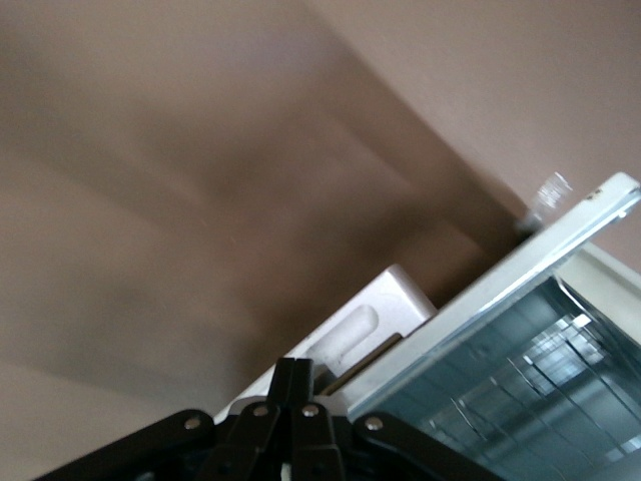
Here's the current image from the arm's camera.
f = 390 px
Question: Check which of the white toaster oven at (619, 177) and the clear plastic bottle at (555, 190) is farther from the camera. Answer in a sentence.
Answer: Between the clear plastic bottle at (555, 190) and the white toaster oven at (619, 177), the one that lies farther from the camera is the clear plastic bottle.

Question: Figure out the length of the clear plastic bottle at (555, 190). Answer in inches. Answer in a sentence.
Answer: The true length of the clear plastic bottle at (555, 190), not its pixel size, is 2.0 inches.

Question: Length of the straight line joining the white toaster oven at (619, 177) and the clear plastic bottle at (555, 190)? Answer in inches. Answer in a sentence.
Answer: The vector from the white toaster oven at (619, 177) to the clear plastic bottle at (555, 190) has a length of 6.4 inches.

